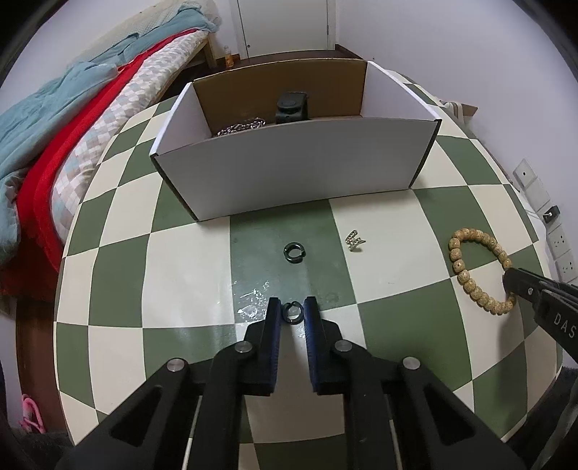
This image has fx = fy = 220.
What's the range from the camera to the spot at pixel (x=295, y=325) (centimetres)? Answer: 12.4
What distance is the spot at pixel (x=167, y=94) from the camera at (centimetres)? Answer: 128.2
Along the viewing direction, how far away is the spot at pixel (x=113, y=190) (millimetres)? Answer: 194
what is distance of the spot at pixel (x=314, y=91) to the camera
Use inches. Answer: 7.2
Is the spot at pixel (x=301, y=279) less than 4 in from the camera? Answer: no
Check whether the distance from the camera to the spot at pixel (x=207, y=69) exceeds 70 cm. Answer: yes
